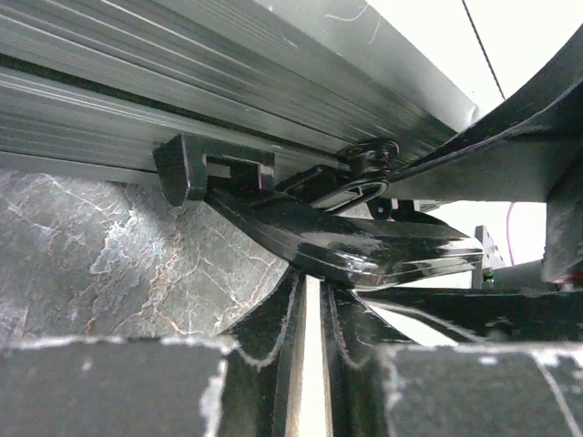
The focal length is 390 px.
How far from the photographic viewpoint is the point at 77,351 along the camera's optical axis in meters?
0.035

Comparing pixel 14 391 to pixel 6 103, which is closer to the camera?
pixel 14 391

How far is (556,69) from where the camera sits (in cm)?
11.4

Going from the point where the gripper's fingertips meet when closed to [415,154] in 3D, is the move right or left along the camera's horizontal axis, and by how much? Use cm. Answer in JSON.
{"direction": "right", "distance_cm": 4.7}

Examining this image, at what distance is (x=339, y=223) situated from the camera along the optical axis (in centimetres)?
12.0

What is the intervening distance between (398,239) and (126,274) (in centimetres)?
9.5

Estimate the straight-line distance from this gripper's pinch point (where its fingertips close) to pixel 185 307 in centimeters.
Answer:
5.1

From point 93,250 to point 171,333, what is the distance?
0.131 feet

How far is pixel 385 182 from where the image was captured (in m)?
0.161

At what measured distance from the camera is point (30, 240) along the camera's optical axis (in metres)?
0.124

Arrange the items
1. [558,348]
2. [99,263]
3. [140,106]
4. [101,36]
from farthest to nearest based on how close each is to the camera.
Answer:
[99,263] > [140,106] > [101,36] > [558,348]

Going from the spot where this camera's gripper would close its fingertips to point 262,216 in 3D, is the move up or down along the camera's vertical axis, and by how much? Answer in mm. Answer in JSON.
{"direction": "up", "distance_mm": 20}

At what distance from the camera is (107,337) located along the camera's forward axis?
130mm

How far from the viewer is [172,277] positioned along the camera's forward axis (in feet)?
0.505

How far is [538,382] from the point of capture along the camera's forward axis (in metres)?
0.031

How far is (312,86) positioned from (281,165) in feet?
0.156

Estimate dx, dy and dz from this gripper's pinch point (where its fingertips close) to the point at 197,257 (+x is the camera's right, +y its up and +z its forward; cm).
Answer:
(-4.7, 0.3, 1.6)

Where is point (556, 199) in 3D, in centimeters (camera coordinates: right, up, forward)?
(10.9, 0.8, 15.4)

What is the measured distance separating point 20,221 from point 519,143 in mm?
164

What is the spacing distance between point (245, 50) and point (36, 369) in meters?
0.078

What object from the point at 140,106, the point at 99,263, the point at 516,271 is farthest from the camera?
the point at 516,271

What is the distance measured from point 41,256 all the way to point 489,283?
388mm

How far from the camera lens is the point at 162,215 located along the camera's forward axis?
16.0cm

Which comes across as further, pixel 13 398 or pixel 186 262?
pixel 186 262

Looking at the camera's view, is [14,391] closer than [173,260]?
Yes

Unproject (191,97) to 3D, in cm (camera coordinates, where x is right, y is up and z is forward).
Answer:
(-2.6, 3.2, 10.5)

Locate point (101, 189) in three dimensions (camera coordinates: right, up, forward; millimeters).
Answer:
(-67, 10, 145)
